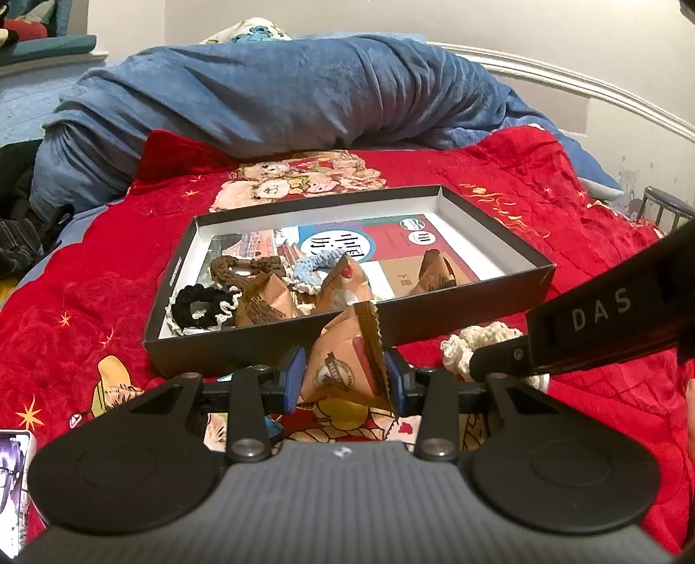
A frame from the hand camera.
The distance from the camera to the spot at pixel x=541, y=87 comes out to 37.4 inches.
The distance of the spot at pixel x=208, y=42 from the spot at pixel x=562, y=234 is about 50.7 inches.
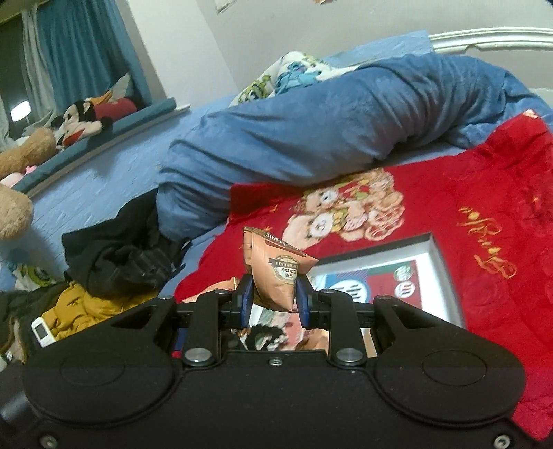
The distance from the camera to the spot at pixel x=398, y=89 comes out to 21.5 inches.
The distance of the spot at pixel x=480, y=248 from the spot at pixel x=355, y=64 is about 39.1 inches.
